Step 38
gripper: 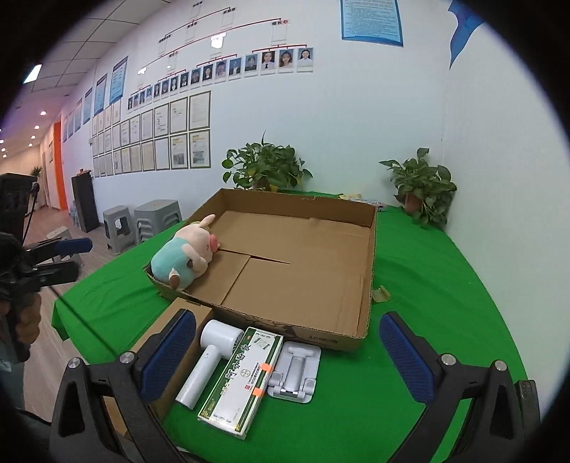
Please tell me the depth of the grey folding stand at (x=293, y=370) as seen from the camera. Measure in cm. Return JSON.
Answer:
{"answer_cm": 27.4}
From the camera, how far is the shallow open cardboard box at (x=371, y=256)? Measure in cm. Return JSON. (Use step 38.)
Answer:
{"answer_cm": 42.3}
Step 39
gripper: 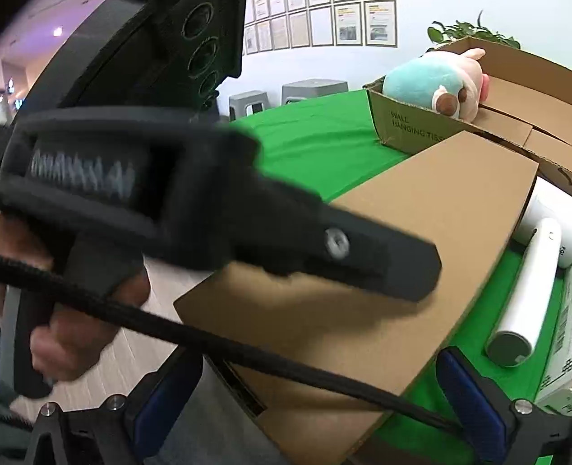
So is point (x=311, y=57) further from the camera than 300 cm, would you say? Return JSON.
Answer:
{"answer": false}
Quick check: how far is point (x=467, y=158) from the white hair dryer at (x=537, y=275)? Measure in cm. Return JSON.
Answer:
{"answer_cm": 9.6}
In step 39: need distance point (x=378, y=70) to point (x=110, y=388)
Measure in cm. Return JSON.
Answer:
{"answer_cm": 197.9}
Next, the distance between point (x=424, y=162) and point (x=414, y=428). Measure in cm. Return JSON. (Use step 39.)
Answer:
{"answer_cm": 15.6}
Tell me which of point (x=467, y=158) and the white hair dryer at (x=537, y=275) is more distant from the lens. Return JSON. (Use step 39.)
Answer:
{"answer": "point (x=467, y=158)"}
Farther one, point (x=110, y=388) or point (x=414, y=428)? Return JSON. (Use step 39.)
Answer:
{"answer": "point (x=110, y=388)"}
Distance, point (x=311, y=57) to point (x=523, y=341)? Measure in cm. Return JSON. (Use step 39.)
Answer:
{"answer_cm": 201.5}
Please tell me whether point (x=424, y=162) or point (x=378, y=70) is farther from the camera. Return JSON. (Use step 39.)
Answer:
{"answer": "point (x=378, y=70)"}
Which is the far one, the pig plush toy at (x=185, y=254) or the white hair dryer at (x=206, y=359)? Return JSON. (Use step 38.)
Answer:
{"answer": "pig plush toy"}
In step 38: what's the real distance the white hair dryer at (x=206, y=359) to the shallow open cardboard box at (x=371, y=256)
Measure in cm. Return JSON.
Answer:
{"answer_cm": 35.3}
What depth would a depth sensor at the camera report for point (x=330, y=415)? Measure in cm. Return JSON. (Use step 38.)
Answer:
{"answer_cm": 23.7}
